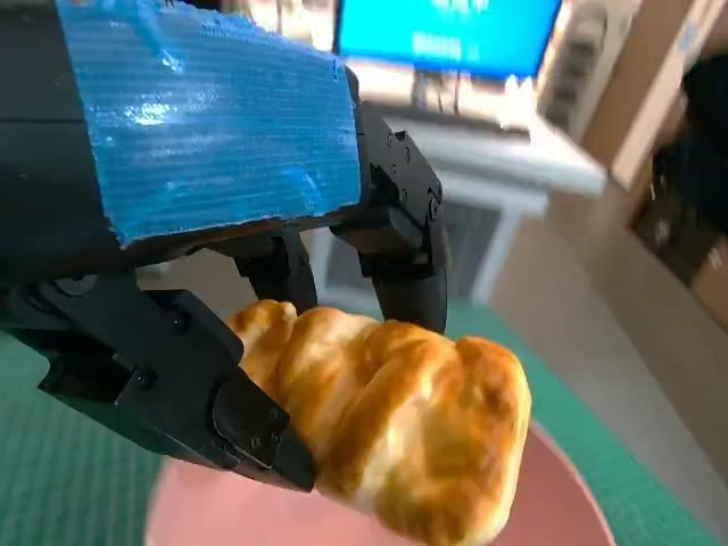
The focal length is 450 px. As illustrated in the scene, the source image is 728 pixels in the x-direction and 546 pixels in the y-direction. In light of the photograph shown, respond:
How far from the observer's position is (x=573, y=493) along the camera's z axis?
0.213m

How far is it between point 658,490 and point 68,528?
39.4 cm

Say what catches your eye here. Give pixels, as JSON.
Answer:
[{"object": "bread", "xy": [398, 432]}]

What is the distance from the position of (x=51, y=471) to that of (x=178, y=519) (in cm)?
14.3

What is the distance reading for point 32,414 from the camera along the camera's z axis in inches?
11.25

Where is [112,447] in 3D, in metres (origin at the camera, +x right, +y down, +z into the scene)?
(-0.158, 0.108, 0.278)

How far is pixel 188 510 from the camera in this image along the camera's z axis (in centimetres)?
17.9

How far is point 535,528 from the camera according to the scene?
0.221 metres

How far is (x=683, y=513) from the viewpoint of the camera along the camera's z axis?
32.0 centimetres

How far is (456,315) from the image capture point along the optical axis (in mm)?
486

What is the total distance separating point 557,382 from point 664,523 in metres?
0.136

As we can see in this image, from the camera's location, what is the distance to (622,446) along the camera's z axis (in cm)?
36.6

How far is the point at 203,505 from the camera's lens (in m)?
0.188

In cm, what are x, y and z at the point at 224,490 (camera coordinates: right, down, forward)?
(-6.3, 9.8, 20.3)
